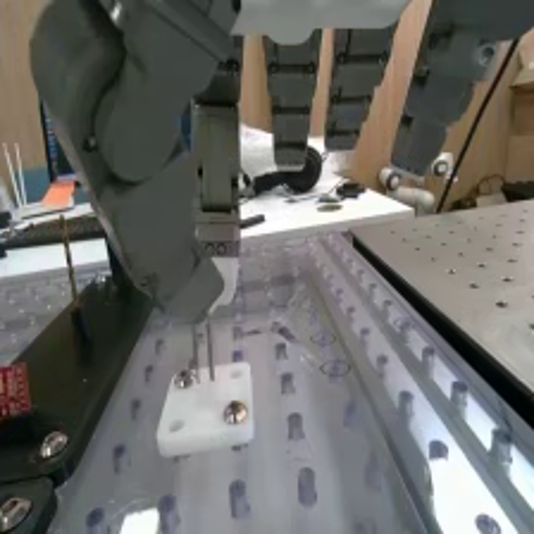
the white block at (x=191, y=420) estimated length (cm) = 4.0
